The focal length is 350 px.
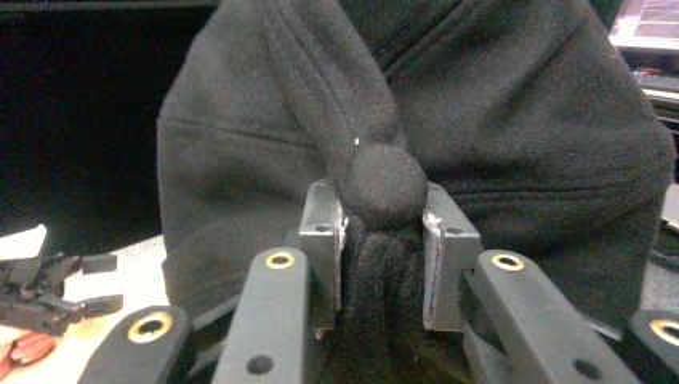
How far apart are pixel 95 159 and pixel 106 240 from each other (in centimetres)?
34.7

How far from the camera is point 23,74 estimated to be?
907 mm

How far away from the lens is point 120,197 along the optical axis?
125.2cm

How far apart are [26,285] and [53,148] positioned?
0.850m

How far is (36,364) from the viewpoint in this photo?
1.389 ft

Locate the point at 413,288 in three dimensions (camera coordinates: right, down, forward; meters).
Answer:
(0.018, 0.024, 0.086)

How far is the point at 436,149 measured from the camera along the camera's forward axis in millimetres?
125

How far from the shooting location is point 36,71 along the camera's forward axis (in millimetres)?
919

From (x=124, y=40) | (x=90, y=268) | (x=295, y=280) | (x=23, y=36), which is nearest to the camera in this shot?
(x=295, y=280)

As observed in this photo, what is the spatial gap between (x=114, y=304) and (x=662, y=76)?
1601 mm

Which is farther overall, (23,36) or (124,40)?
(124,40)

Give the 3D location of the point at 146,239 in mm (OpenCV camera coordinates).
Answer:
(-783, 194, 1410)

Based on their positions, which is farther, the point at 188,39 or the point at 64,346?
the point at 188,39

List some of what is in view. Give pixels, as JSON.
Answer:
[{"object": "round top button", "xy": [385, 188]}]

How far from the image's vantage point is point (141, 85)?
1.097 m

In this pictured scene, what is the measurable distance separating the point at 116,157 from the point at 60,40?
0.379 metres

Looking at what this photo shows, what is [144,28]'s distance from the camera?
1016mm

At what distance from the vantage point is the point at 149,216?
4.487ft
